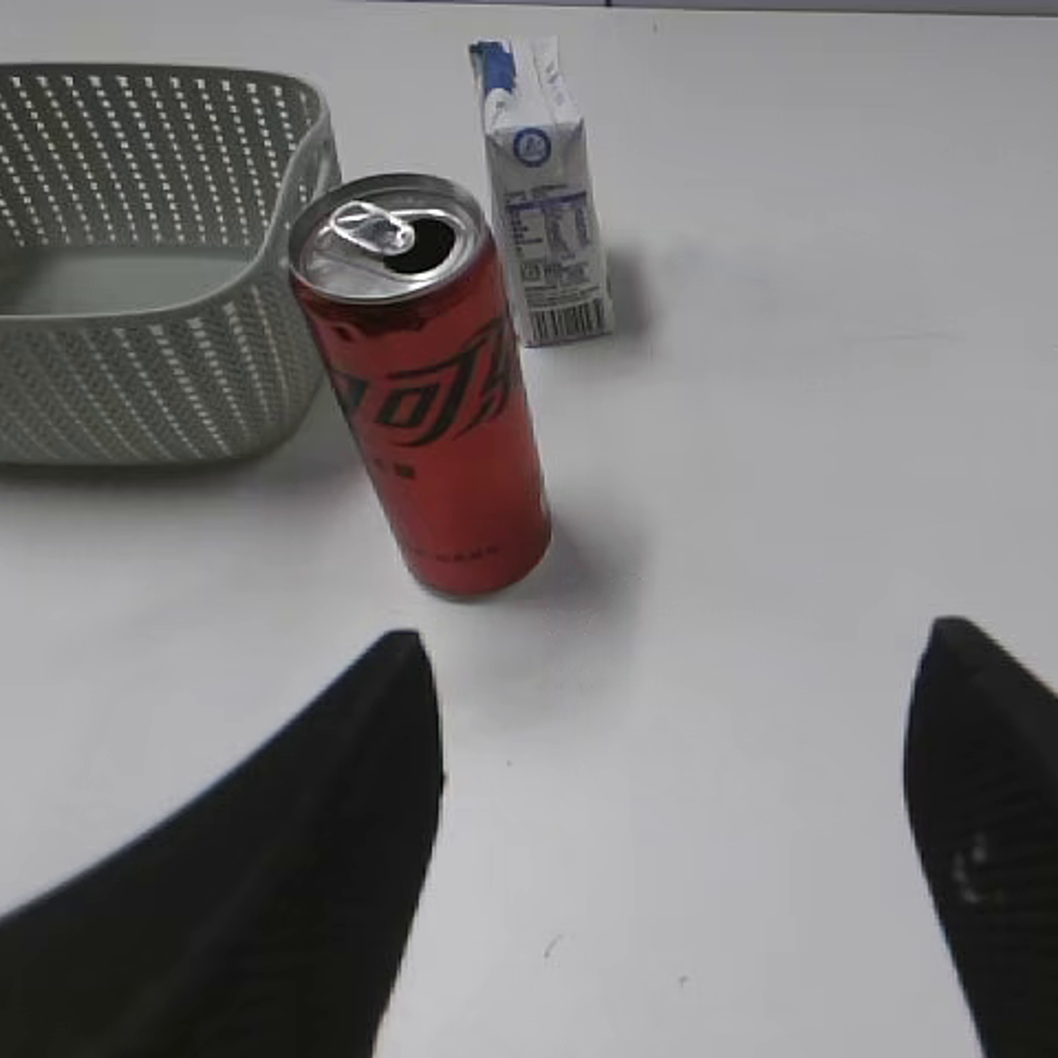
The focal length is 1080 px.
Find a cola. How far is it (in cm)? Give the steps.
Pixel: (428, 408)
Opposite edges: (340, 405), (521, 365)
Apparent size = sqrt((521 - 340)**2 + (405 - 365)**2) = 185 px
True size ~ 5.3 cm
Depth = focal length * true size / apparent size = 1080 * 5.3 / 185 = 30.9 cm
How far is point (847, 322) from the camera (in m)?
0.47
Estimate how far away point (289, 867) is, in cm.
7.7
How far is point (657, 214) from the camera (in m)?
0.52
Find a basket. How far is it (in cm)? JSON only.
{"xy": [155, 353], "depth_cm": 35.8}
